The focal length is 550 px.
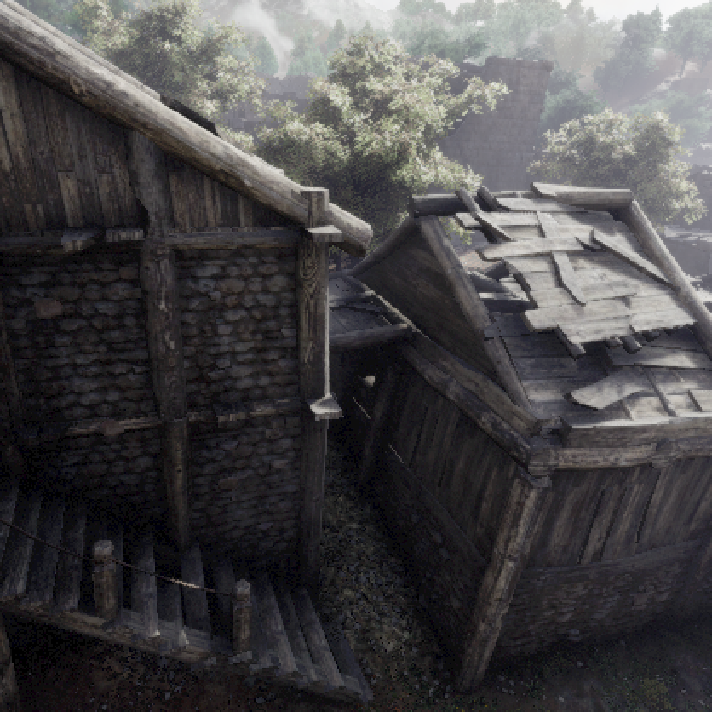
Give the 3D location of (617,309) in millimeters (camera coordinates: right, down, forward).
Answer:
(4723, -842, 10711)

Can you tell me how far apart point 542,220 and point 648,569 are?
7195 mm

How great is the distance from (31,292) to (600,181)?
2605 centimetres

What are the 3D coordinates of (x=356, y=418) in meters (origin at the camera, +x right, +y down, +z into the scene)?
(-0.05, 1.72, 14.99)

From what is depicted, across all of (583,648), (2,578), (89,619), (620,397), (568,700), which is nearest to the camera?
(2,578)

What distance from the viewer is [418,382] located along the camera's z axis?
40.8 ft

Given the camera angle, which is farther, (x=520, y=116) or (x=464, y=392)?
(x=520, y=116)

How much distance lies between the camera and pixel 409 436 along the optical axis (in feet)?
41.3

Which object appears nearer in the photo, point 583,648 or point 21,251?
point 21,251

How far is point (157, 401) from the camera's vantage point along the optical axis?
836cm

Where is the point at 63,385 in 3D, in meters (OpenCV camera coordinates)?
(-4.42, 0.45, 7.74)

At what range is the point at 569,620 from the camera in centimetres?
1117

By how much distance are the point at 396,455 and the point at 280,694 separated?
5.57m

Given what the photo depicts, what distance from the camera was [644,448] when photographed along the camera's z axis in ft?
32.5

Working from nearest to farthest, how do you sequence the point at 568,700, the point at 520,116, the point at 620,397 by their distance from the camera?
1. the point at 620,397
2. the point at 568,700
3. the point at 520,116

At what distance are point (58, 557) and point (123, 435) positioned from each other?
202 cm

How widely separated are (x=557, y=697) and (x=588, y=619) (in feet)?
5.30

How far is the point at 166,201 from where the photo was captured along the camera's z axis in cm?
742

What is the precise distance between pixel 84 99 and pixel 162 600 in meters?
7.35

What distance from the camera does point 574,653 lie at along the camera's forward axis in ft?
38.0

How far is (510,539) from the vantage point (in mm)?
9377

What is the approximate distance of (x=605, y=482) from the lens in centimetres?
999

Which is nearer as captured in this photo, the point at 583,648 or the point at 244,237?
the point at 244,237
